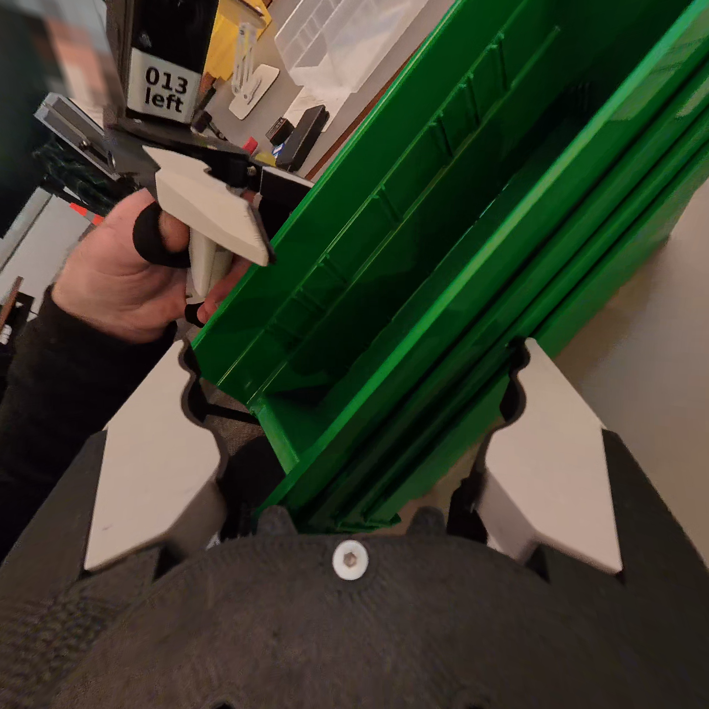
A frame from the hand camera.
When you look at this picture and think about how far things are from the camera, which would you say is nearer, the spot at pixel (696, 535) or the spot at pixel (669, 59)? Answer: the spot at pixel (669, 59)
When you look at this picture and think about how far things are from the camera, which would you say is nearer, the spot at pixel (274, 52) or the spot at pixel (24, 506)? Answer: the spot at pixel (24, 506)
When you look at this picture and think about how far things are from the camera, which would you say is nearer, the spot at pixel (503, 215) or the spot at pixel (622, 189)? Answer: the spot at pixel (622, 189)
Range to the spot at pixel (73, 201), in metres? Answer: 2.671 m
